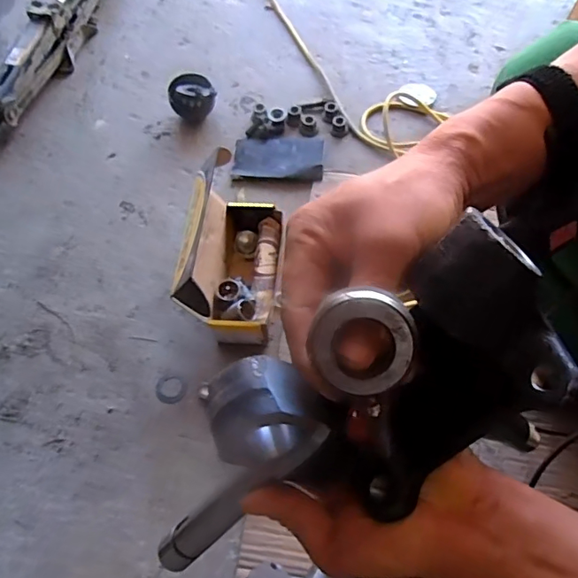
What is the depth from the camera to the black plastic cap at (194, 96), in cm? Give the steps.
Opposite edges: (192, 73), (192, 126)
Real size parallel to the image plane ≈ 8.6 cm
Apparent size = 126 - 73 = 53 px
Focal length ≈ 510 px
Distance = focal length * real size / apparent size = 510 * 8.6 / 53 = 82.8 cm
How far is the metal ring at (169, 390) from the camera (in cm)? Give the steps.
Opposite edges: (154, 388), (187, 388)
Real size parallel to the image plane ≈ 4.1 cm
Apparent size = 187 - 154 = 33 px
Distance = focal length * real size / apparent size = 510 * 4.1 / 33 = 63.4 cm
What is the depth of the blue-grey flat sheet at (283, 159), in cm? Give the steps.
Opposite edges: (233, 155), (323, 159)
Real size parallel to the image plane ≈ 13.9 cm
Apparent size = sqrt((323 - 233)^2 + (159 - 155)^2) = 90 px
Distance = focal length * real size / apparent size = 510 * 13.9 / 90 = 78.8 cm
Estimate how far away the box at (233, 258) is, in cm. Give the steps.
Opposite edges: (229, 151), (198, 320)
Real size parallel to the image plane ≈ 21.2 cm
Apparent size = sqrt((229 - 198)^2 + (320 - 151)^2) = 172 px
Distance = focal length * real size / apparent size = 510 * 21.2 / 172 = 62.9 cm
